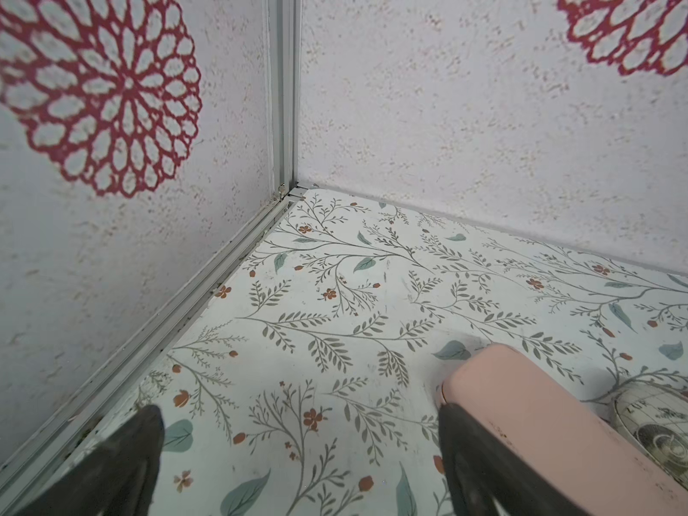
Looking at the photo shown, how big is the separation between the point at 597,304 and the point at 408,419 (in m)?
0.24

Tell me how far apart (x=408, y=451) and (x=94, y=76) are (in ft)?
1.08

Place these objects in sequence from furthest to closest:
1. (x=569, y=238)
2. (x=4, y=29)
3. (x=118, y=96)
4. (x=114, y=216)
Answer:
1. (x=569, y=238)
2. (x=114, y=216)
3. (x=118, y=96)
4. (x=4, y=29)

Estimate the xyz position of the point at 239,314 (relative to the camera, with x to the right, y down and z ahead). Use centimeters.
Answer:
(-9.9, 4.9, 25.8)

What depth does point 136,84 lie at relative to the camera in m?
0.22

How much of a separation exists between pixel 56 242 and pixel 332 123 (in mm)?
365

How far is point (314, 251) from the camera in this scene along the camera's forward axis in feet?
1.10

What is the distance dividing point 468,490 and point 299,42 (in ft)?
1.52

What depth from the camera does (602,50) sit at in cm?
33.1

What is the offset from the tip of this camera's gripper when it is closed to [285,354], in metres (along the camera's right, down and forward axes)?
(-0.036, 0.025, 0.142)

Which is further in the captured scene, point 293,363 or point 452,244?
point 452,244

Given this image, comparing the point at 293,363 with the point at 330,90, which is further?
the point at 330,90

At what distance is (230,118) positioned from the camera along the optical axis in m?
0.34

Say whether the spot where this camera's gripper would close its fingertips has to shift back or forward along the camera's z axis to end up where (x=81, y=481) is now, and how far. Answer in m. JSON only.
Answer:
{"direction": "back", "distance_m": 0.035}

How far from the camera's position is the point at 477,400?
199 millimetres

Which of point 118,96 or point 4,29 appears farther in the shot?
point 118,96

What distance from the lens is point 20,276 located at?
0.17 metres

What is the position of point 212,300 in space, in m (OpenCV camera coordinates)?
(-0.129, 0.038, 0.266)

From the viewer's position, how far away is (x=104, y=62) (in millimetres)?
190

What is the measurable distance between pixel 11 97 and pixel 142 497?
0.22 meters

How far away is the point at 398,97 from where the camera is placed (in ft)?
1.31

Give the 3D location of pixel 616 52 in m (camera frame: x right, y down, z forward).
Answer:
(0.269, -0.192, 0.330)

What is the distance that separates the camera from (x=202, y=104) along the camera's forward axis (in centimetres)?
29.2

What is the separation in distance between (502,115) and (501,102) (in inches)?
0.54

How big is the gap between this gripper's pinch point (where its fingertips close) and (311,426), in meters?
0.12

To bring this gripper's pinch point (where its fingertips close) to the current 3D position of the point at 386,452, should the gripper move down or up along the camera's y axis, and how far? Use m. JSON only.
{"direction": "down", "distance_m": 0.069}

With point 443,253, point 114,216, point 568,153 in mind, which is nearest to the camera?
point 114,216
